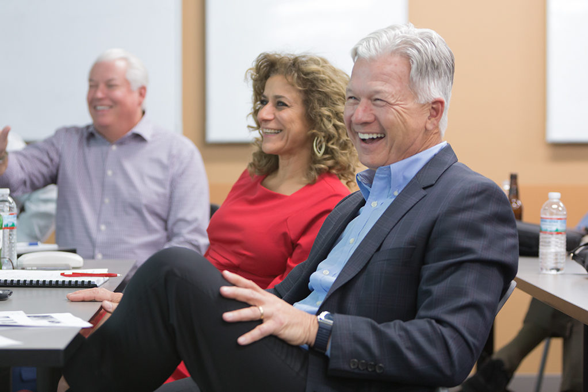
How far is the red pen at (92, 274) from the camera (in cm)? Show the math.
Edge pixels: (60, 274), (118, 274)
Real size across the view ≈ 12.8 cm
Apparent size = 118 − 60 = 58 px
Focal length ≈ 1650 px
Distance = focal length × real size ÷ apparent size = 1650 × 12.8 ÷ 58 = 364.1 cm
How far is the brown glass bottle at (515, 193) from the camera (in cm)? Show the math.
Edge pixels: (510, 173), (519, 220)
Real size across the view ≈ 13.3 cm
Apparent size = √((519 − 510)² + (220 − 173)²) = 48 px
Distance = focal length × real size ÷ apparent size = 1650 × 13.3 ÷ 48 = 457.2 cm
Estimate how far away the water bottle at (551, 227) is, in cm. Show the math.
Edge pixels: (553, 191), (552, 273)
Real size across the view ≈ 19.2 cm
Apparent size = √((553 − 552)² + (273 − 191)²) = 82 px
Distance = focal length × real size ÷ apparent size = 1650 × 19.2 ÷ 82 = 386.3 cm
